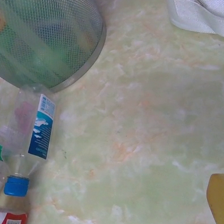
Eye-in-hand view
[request] Robot, is the red label seen at 3,222 under 40 cm from your finger tips?
[reply] Yes.
[request] How far are the pincers' tips from the bin seen at 23,28? Use cm. Digits only.
[reply] 23.5
[request] Determine whether the blue cap seen at 16,186 is positioned to the right of the gripper in the frame.
[reply] No.
[request] What is the forward (approach-axis) distance from the jaw tips to the blue cap seen at 16,186? Use cm. Digits only.
[reply] 14.6
